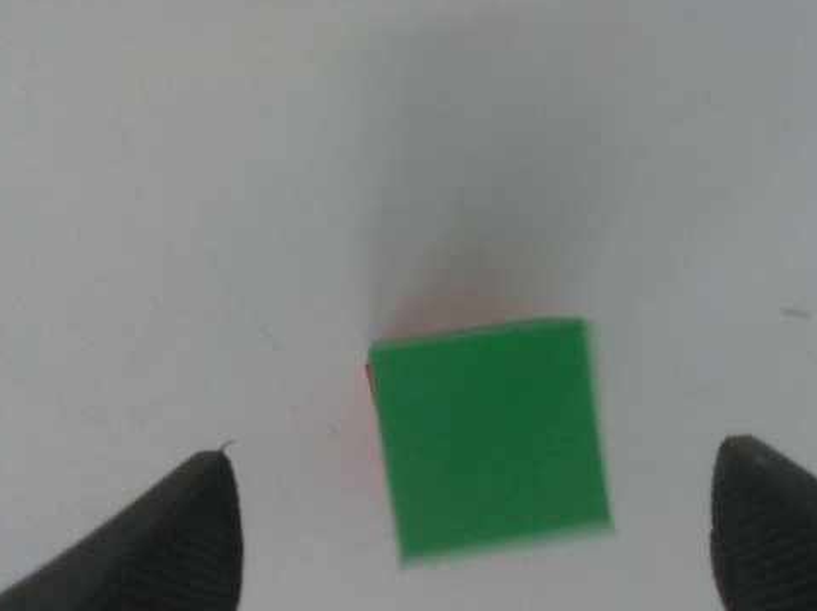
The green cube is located 2.0 in from the end effector's fingertips.
